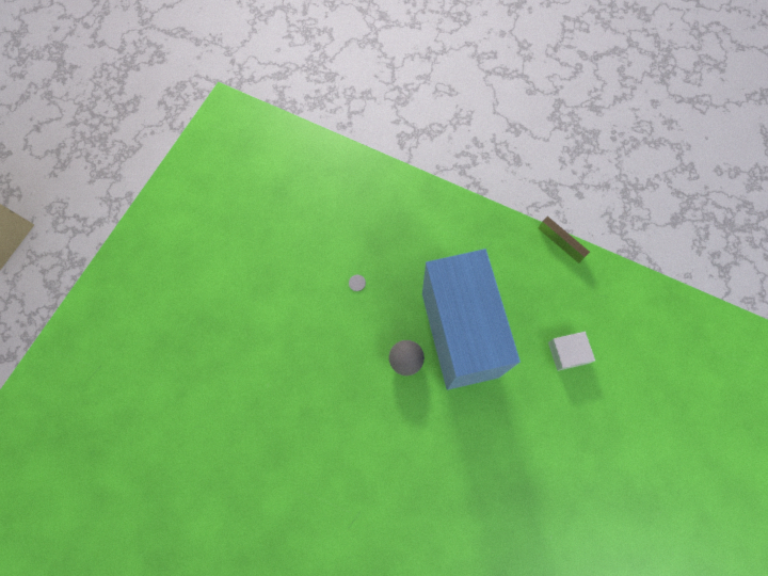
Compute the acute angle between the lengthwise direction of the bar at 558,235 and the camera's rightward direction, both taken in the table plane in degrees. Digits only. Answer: 46
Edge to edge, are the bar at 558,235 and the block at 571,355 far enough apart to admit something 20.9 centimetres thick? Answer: no
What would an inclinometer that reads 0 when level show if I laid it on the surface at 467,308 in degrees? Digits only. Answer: 0
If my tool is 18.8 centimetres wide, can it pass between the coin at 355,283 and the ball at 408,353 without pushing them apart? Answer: no
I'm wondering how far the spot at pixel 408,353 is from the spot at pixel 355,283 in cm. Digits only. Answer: 12.7
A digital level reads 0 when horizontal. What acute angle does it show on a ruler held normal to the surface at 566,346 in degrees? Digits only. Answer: 90
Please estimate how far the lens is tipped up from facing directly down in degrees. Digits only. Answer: 17
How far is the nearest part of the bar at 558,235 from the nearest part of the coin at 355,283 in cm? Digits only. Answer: 24.0
